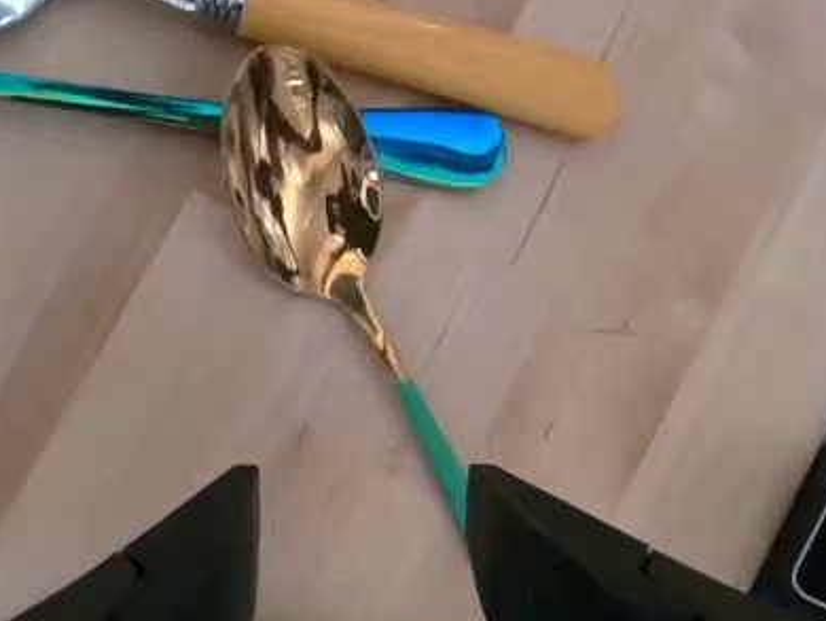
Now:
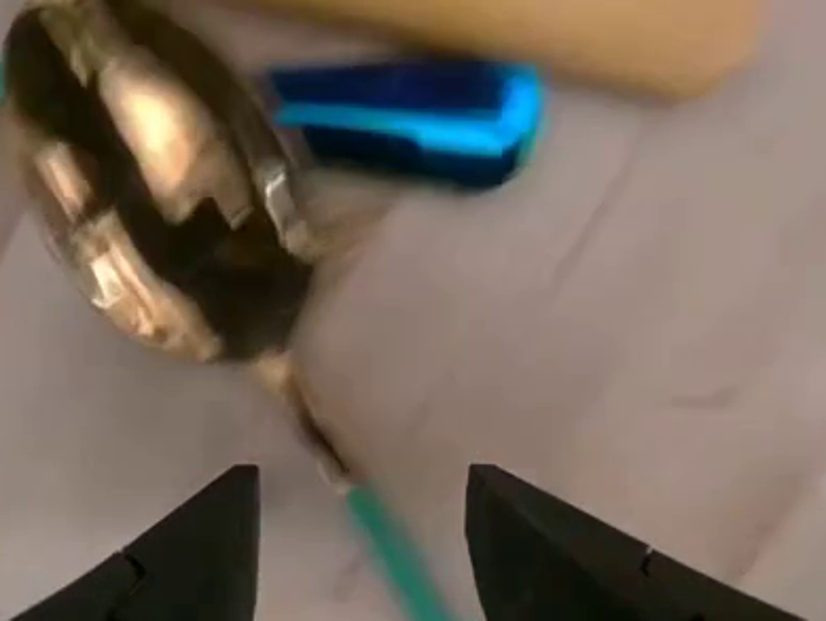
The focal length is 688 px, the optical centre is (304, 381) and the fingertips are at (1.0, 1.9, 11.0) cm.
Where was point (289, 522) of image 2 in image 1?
[356, 413]
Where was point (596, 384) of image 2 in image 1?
[544, 317]
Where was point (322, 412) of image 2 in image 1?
[383, 332]
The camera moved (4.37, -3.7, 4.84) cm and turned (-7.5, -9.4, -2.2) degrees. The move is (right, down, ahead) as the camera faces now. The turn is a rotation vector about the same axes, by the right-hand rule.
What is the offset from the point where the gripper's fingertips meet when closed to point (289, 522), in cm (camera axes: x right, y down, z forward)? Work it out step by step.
Match in image 1: (356, 413)
Lens distortion: small
With the camera's turn undone = (356, 413) rotated by (7.5, 9.4, 2.2) degrees = (473, 327)
Parallax in y = 327 - 522 = -195 px
Pixels from centre = 327 - 381 = -54 px
Depth = (focal length · move down - pixels from centre · move ahead) / parallax = (688 · (-3.7) - (-54) · 4.84) / (-195) = (-2545.6 - (-261.36)) / (-195) = -2284.24 / (-195) = 11.7 cm
Right of the camera = (x - centre x) · depth / focal length = (289 - 304) · 11.7 / 688 = -0.3 cm
Down from the camera = (y - centre y) · depth / focal length = (522 - 381) · 11.7 / 688 = 2.4 cm
From the fingertips = (right, down, depth) - fingertips = (-0.3, 2.4, 11.7) - (1.0, 1.9, 11.0) = (-1.3, 0.5, 0.7) cm
Would the fingertips close on that exact spot? maybe
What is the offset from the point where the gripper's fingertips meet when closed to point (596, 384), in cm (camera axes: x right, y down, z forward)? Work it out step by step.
Match in image 1: (544, 317)
Lens distortion: small
With the camera's turn undone = (544, 317) rotated by (7.5, 9.4, 2.2) degrees = (691, 228)
Parallax in y = 228 - 384 = -156 px
Pixels from centre = 228 - 381 = -153 px
Depth = (focal length · move down - pixels from centre · move ahead) / parallax = (688 · (-3.7) - (-153) · 4.84) / (-156) = (-2545.6 - (-740.52)) / (-156) = -1805.08 / (-156) = 11.6 cm
Right of the camera = (x - centre x) · depth / focal length = (596 - 304) · 11.6 / 688 = 4.9 cm
Down from the camera = (y - centre y) · depth / focal length = (384 - 381) · 11.6 / 688 = 0.1 cm
From the fingertips = (right, down, depth) - fingertips = (4.9, 0.1, 11.6) - (1.0, 1.9, 11.0) = (3.9, -1.8, 0.6) cm
Would the fingertips close on that exact spot? maybe
